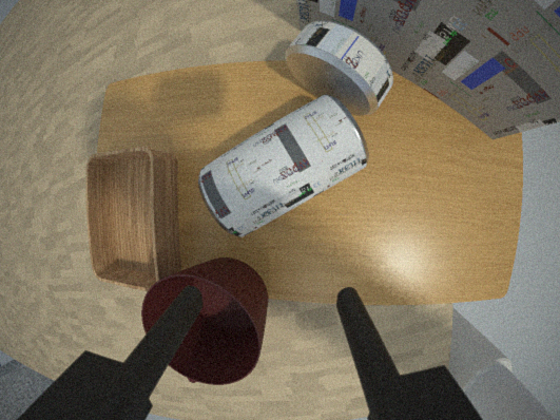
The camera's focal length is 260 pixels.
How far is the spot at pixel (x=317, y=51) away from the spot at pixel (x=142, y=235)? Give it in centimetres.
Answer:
25 centimetres.
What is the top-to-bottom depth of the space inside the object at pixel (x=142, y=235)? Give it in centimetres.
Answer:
4 centimetres.
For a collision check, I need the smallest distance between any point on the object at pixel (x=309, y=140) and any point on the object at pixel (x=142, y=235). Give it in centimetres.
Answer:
5 centimetres.
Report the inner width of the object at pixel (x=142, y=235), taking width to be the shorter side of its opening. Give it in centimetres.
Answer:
9 centimetres.
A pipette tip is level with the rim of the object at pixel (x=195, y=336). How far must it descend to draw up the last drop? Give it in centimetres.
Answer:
8 centimetres.
